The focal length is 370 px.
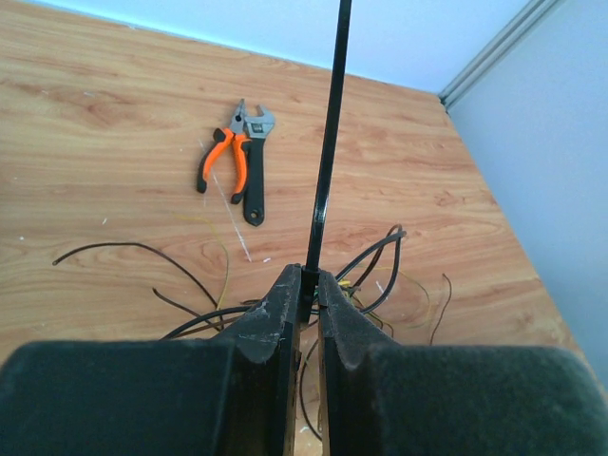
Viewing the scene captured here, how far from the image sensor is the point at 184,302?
13.71 inches

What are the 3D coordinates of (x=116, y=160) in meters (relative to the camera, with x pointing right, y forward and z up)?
(-0.202, 0.385, 0.075)

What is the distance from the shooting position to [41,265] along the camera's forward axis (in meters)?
0.31

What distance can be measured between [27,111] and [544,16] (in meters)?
0.85

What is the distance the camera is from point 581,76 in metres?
0.65

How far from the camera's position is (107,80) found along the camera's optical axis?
0.43 metres

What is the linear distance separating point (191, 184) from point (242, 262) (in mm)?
106

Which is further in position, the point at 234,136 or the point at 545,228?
the point at 545,228

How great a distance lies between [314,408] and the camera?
1.174ft

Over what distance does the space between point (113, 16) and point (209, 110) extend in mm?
183

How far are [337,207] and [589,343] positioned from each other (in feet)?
1.77

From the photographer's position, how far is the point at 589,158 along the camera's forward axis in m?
0.65

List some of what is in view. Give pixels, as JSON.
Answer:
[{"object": "zip tie", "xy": [325, 161]}]

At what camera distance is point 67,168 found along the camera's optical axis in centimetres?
35.6

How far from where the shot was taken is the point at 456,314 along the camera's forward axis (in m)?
0.52

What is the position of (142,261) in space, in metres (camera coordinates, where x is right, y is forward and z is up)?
(-0.158, 0.348, -0.028)

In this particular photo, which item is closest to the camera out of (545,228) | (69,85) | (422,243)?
(69,85)

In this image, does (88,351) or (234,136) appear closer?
(88,351)
